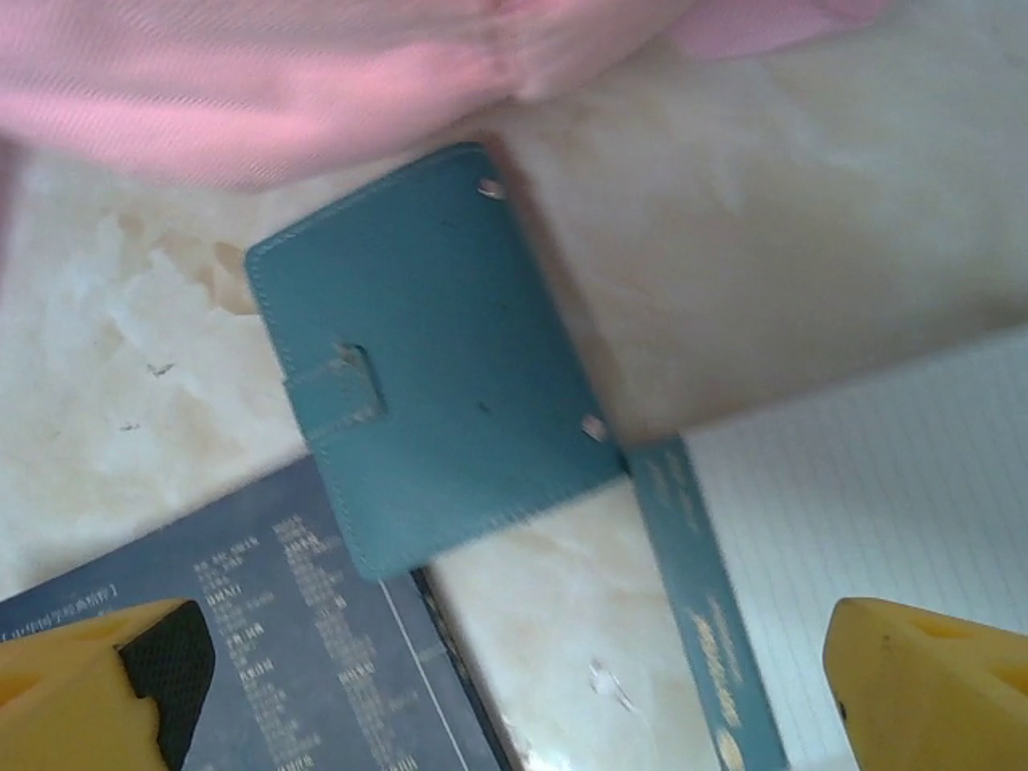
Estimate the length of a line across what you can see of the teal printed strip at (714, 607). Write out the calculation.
Real size ≈ 1.6 cm
Opposite edges: (676, 619), (736, 601)
Size in the image = √((736 − 676)² + (619 − 601)²) = 63 px
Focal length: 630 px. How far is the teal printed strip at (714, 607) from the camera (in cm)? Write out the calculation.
Distance from the camera = focal length × real size ÷ size in the image = 630 × 1.6 ÷ 63 = 16.0 cm
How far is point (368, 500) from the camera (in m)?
0.18
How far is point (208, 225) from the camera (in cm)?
20.3
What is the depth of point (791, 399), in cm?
17.8
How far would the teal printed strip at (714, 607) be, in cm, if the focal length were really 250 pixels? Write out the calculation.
Distance from the camera = focal length × real size ÷ size in the image = 250 × 1.6 ÷ 63 = 6.3 cm
